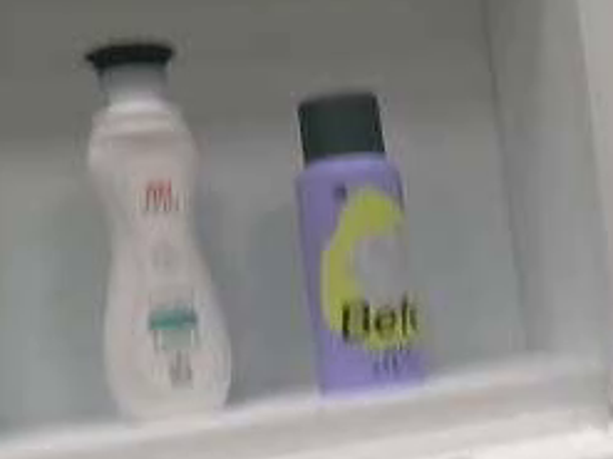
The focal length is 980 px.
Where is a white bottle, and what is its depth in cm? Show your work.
Pixel: (167, 351)
Edge pixels: (142, 43), (171, 412)
Span in pixels = √((171 - 142)² + (412 - 43)²) = 370 px
Actual span ≈ 15.0 cm
Depth = focal length × actual span / span in pixels = 980 × 15.0 / 370 = 39.7 cm
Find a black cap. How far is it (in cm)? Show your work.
Pixel: (338, 122)
Edge pixels: (302, 130), (378, 120)
Span in pixels = √((378 - 302)² + (130 - 120)²) = 77 px
Actual span ≈ 3.3 cm
Depth = focal length × actual span / span in pixels = 980 × 3.3 / 77 = 42.0 cm
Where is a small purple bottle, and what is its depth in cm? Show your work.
Pixel: (351, 189)
Edge pixels: (336, 92), (373, 385)
Span in pixels = √((373 - 336)² + (385 - 92)²) = 295 px
Actual span ≈ 12.3 cm
Depth = focal length × actual span / span in pixels = 980 × 12.3 / 295 = 40.9 cm
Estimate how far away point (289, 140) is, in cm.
47.0
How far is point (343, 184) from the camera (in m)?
0.404
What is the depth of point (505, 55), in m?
0.466
